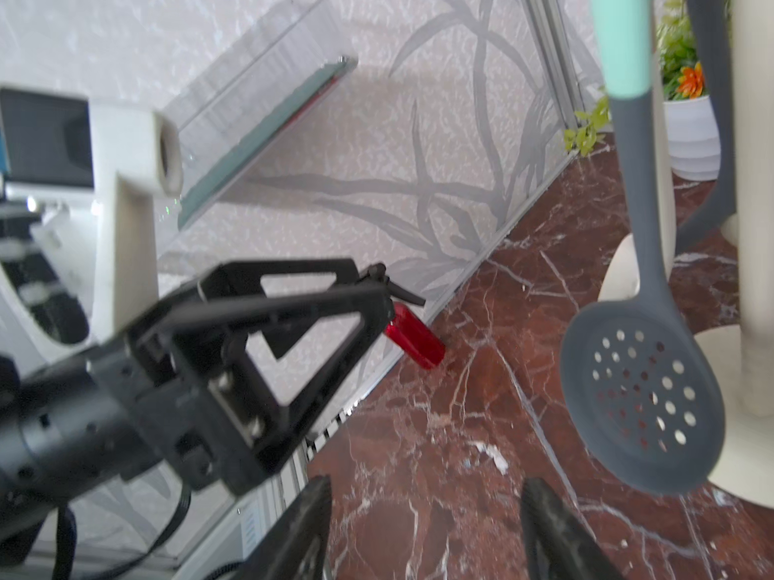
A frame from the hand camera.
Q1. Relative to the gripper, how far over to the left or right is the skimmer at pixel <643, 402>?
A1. right by 119 millimeters

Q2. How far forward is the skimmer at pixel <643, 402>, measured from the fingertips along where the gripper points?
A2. 78 millimeters

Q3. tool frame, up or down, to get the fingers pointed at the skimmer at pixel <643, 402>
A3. down

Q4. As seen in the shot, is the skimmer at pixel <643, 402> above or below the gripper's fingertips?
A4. above

